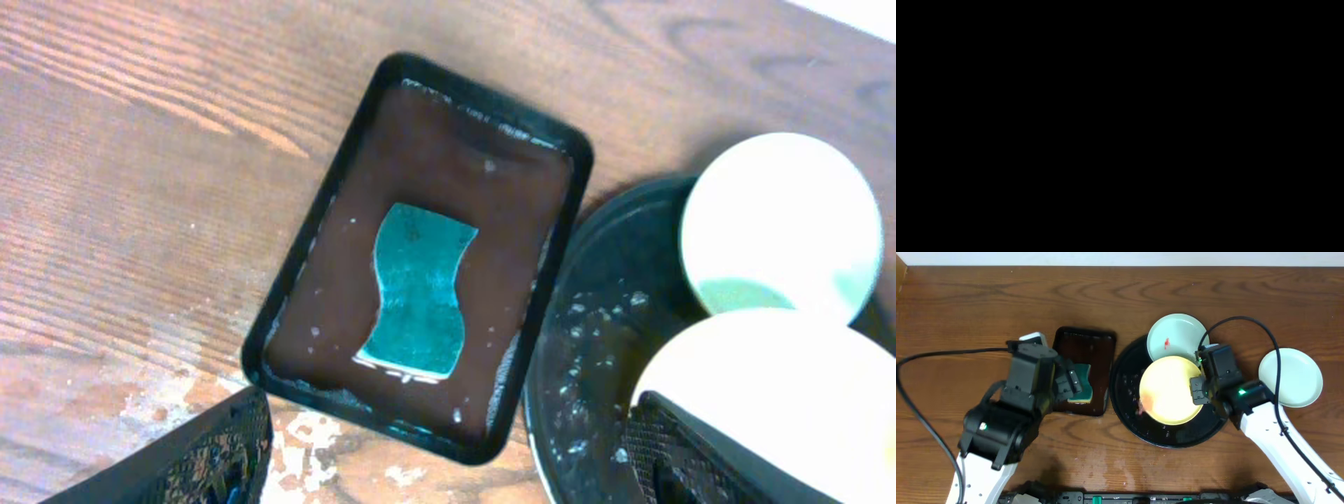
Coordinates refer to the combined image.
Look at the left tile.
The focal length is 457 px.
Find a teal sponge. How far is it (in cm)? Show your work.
Location: (416, 289)
Edges: (406, 372), (432, 213)
Span in the image = √((432 − 406)² + (372 − 213)²) = 161 px
Actual span ≈ 12.4 cm
Depth = focal length × actual span / span in the image = 457 × 12.4 / 161 = 35.2 cm
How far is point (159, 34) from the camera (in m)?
0.356
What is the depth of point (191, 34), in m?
0.361
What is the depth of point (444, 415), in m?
0.339
